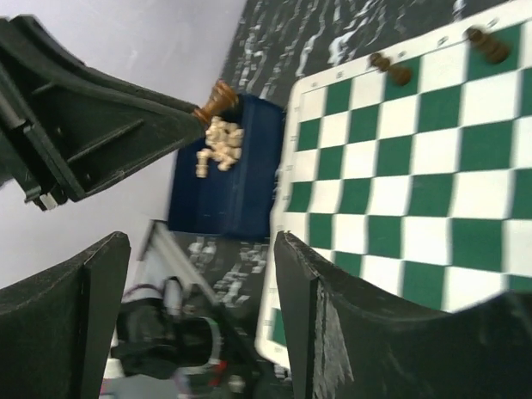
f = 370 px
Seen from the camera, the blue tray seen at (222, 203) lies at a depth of 56.1 cm.
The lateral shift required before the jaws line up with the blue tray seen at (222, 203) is 1.6 cm to the right.
